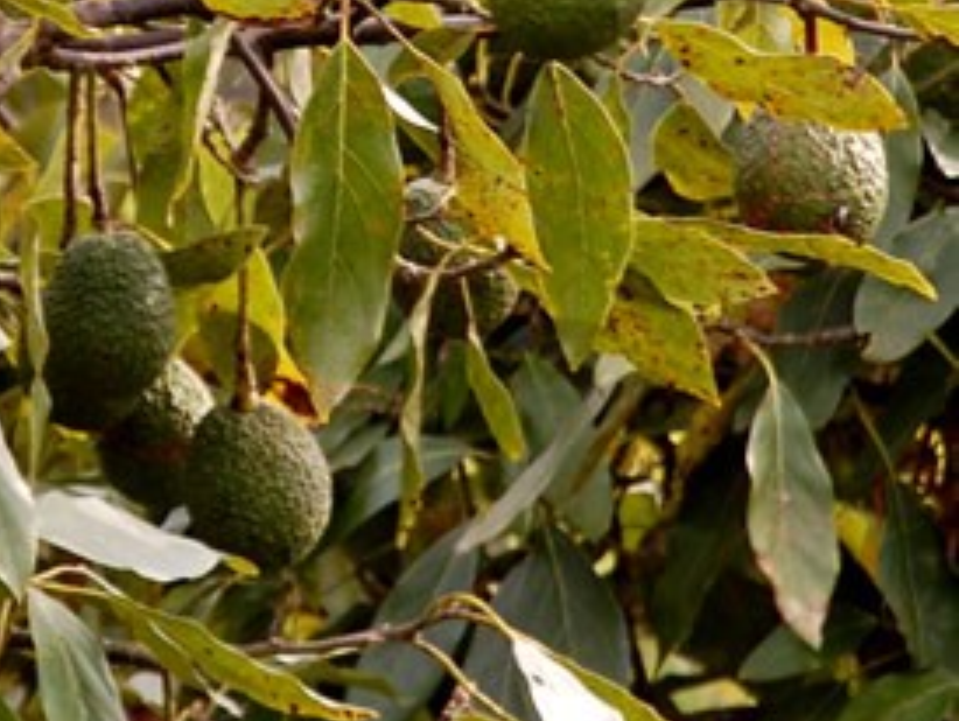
So how far away from us is the yellowing leaf at <782, 78> in this picture? Reply in plain English. Answer: The camera is separated from the yellowing leaf at <782, 78> by 2.16 metres.
What's the camera depth reading for the leaf at <341, 225>? Reply in plain English. Answer: The leaf at <341, 225> sits 2.13 metres from the camera.
Which object, the small unripe avocado at <106, 327> or the point at <796, 362>, has more distance to the camera? Reply in plain English. Answer: Looking at the small unripe avocado at <106, 327> and the point at <796, 362>, the one further back is the point at <796, 362>.
Estimate the distance between the camera and the cluster of avocado at <173, 411>. Reply in plain English. Answer: Looking through the camera, the cluster of avocado at <173, 411> is about 2.39 metres away.
camera to the point at <274, 502> distance pls
Reply in plain English. Answer: The distance between the lens and the point at <274, 502> is 2.36 metres.
What depth does the camera see the point at <575, 145> at? Reply in plain English. Answer: The estimated depth of the point at <575, 145> from the camera is 2.13 metres.
Can you tell how far the point at <250, 369> is from the camera? Reply in plain English. Answer: The point at <250, 369> has a depth from the camera of 2.37 metres.
